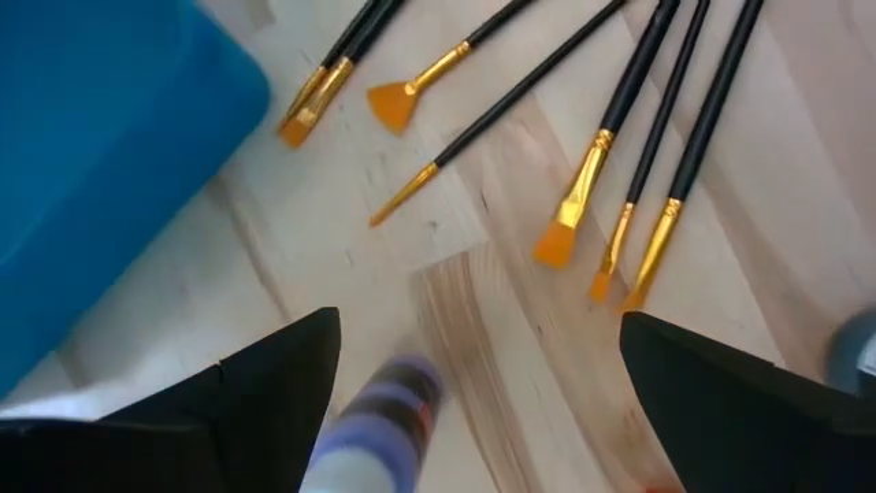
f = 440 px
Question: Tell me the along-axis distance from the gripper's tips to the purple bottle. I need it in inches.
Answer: 0.3 inches

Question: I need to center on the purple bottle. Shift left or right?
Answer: left

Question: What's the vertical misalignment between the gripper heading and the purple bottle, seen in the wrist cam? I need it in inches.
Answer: 1.5 inches down

